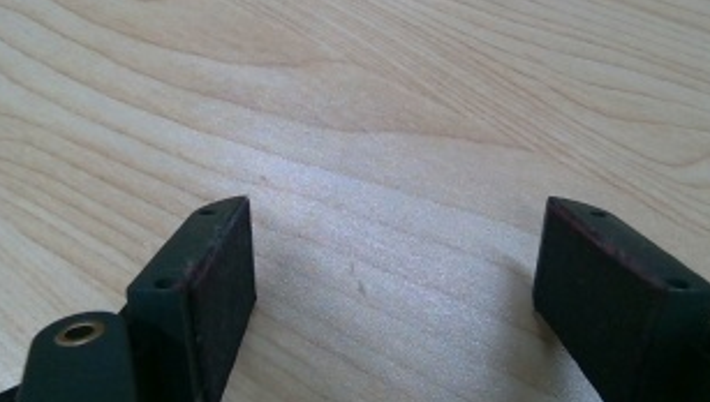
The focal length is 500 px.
Of point (526, 162) and point (558, 271), the more remote from the camera is point (526, 162).
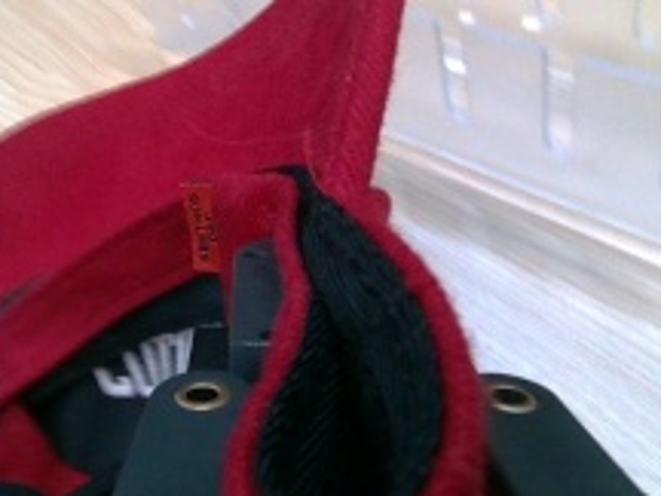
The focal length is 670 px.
Of point (650, 457) and point (509, 151), the more remote from the camera is point (509, 151).
